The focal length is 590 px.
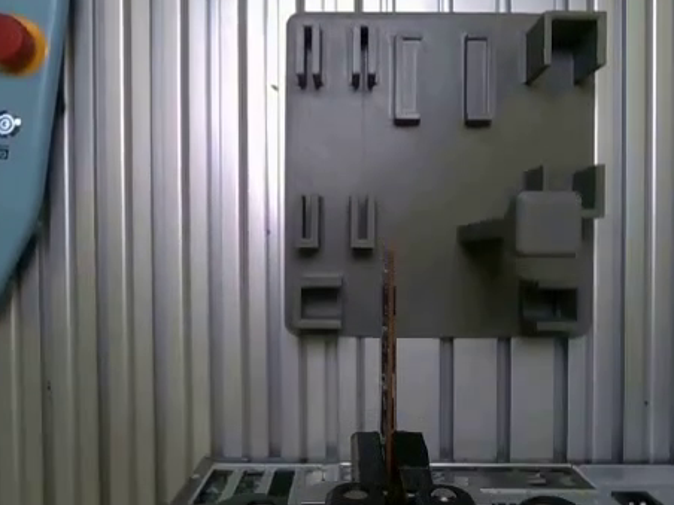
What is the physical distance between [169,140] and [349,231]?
0.14 metres

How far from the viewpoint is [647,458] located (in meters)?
0.40

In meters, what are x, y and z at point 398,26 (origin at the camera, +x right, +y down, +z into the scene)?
(0.041, -0.150, 0.394)

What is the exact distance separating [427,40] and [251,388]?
262 mm

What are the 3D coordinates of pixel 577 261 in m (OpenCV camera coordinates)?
(0.162, 0.006, 0.395)

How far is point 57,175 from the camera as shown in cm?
40.3

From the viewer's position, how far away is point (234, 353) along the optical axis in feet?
1.32

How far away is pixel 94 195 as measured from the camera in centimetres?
40.5

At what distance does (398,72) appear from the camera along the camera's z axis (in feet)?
1.27

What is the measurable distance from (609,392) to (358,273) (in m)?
0.19

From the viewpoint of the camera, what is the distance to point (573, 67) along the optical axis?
39.4 cm

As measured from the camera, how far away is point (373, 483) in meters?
0.13

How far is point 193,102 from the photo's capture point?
405 millimetres

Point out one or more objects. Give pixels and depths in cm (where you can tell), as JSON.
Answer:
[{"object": "tray", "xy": [442, 133], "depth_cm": 39.4}, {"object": "ram", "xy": [388, 334]}]

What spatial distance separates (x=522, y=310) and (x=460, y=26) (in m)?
0.19
